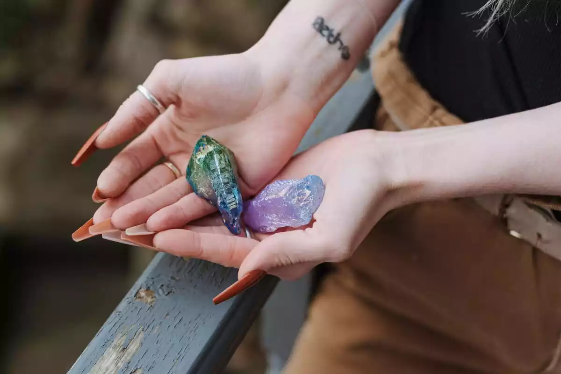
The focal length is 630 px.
- need width of the raw gemstone at x=217, y=180
Measure in cm. Use a full sentence.
- A gripper closing on the raw gemstone at x=217, y=180 needs an opening of about 3.3 cm.
- From the purple crystal at x=284, y=204, how far is the long red acrylic nail at x=240, y=286? Measure in cm. Use a full sentence.
- A straight line from the purple crystal at x=284, y=204 to the long red acrylic nail at x=240, y=286 would be 7.9 cm long.
- How far should the jaws open to grab the purple crystal at x=284, y=204? Measure in cm. Tell me briefly.
- The purple crystal at x=284, y=204 measures 3.4 cm across.
- Quick question, how long is the long red acrylic nail at x=240, y=286? Measure in cm. Use a full sentence.
- Measured end to end, the long red acrylic nail at x=240, y=286 is approximately 3.7 cm.
- I'm curious how long the raw gemstone at x=217, y=180 is. Measure in cm. Use a full sentence.
- Tip to tip, the raw gemstone at x=217, y=180 measures about 7.2 cm.
- Tell me how long the purple crystal at x=284, y=204 is, end to end. Measure in cm. Use a full sentence.
- In the real world, the longest dimension of the purple crystal at x=284, y=204 is about 6.2 cm.
